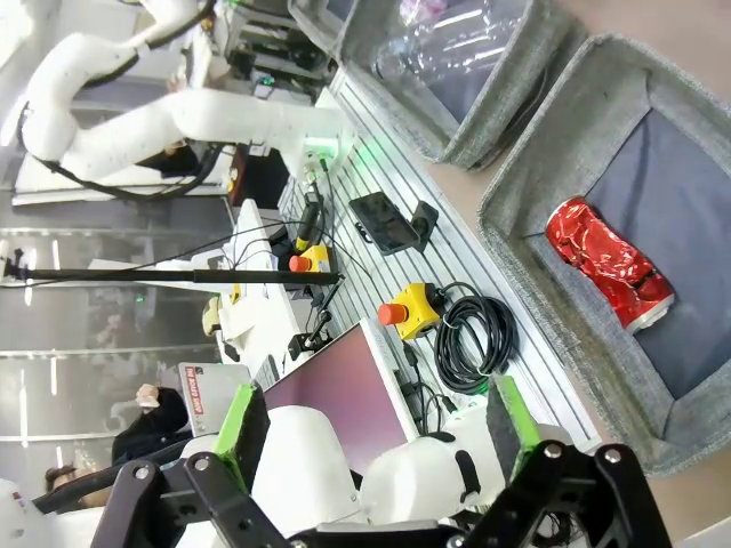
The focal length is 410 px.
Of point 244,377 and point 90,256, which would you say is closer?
point 244,377

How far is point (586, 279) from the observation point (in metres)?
0.352

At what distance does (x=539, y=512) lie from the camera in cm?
7.6

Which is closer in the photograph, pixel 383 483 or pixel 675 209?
pixel 675 209

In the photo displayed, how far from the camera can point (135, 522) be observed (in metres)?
0.074

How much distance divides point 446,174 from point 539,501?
18.41 inches

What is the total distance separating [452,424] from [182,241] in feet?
11.251

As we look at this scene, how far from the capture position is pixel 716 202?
0.806ft

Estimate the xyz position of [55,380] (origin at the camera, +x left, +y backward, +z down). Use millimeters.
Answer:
(2113, -2213, 668)

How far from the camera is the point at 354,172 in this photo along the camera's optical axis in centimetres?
93.1

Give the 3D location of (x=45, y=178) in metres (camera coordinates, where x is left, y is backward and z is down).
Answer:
(2.811, -2.789, -0.909)

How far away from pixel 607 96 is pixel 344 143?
71.7 cm

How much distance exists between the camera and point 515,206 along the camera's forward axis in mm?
377

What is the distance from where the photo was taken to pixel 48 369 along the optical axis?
221.7 cm

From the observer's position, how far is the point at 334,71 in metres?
2.220

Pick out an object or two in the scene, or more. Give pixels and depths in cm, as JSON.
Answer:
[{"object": "red can", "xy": [607, 263], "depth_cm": 30.4}]

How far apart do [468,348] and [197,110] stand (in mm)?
677

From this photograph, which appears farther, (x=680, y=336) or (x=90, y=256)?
(x=90, y=256)
